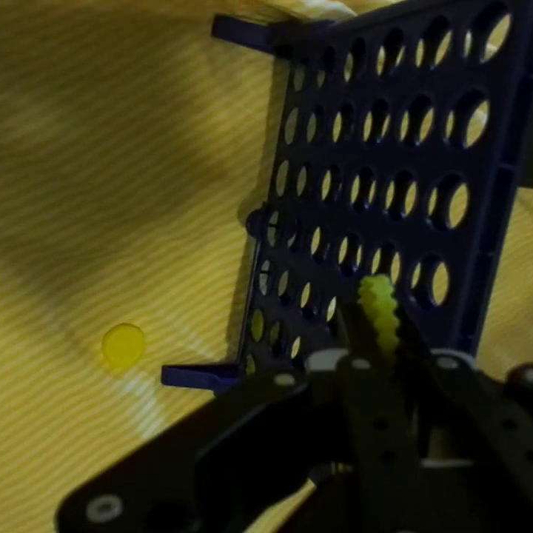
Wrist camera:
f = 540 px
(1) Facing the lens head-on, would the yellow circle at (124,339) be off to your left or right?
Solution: right
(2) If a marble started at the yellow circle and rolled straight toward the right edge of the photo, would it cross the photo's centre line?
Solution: yes
